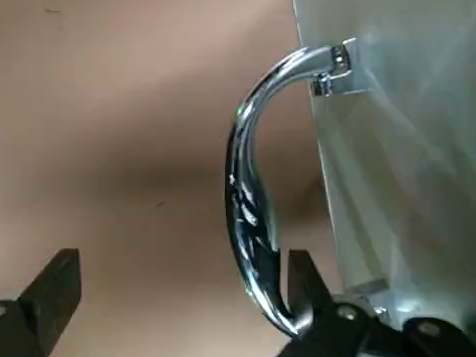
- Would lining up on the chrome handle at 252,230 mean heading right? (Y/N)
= Y
